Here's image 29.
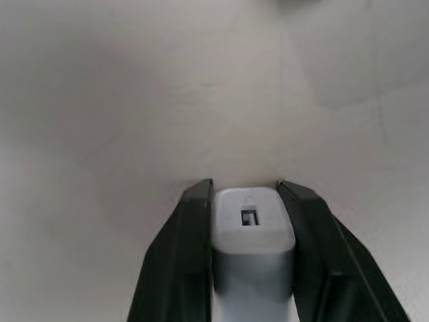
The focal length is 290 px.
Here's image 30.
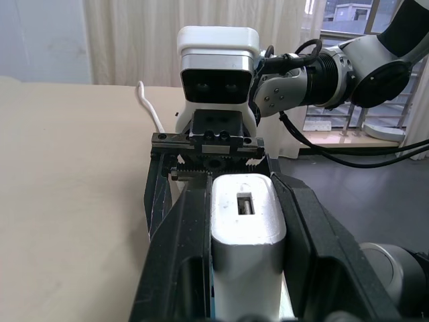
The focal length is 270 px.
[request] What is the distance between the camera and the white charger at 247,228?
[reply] Roughly 3.0 inches
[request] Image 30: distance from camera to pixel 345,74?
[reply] Roughly 10.6 inches
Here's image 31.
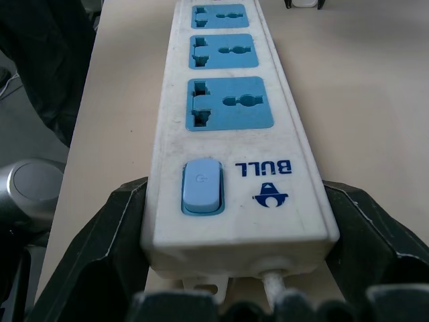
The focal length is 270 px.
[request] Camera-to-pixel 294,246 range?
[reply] Roughly 2.7 inches
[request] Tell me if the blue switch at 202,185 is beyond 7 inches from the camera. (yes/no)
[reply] No
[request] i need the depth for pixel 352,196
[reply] Roughly 2.8 inches
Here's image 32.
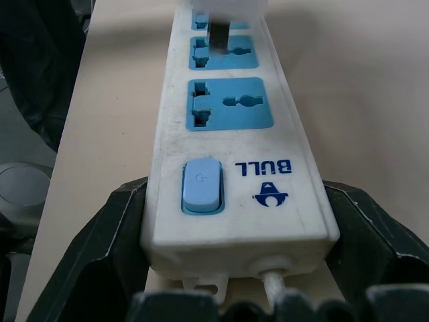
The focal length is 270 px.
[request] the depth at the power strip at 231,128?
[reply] Roughly 3.7 inches
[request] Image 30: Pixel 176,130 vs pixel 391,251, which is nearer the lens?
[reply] Pixel 176,130
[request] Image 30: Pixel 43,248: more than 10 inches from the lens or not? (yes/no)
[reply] No
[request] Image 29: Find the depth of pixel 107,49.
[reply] Roughly 3.5 inches
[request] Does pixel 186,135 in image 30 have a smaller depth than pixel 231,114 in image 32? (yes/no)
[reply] No
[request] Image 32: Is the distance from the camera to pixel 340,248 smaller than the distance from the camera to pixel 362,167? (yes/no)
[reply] Yes
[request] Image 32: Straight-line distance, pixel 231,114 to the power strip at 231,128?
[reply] Roughly 0.3 inches
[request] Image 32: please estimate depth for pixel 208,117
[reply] Roughly 4.0 inches
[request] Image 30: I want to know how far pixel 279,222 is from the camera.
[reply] Roughly 3.0 inches
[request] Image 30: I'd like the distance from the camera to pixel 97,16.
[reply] Roughly 47.2 inches
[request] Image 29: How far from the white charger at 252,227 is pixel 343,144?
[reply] Roughly 1.8 inches
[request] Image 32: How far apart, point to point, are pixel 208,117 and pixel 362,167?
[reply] Roughly 3.3 inches
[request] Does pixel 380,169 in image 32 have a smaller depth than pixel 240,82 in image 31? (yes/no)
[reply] No
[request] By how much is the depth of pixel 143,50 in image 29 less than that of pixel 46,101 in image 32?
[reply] 29.5 inches
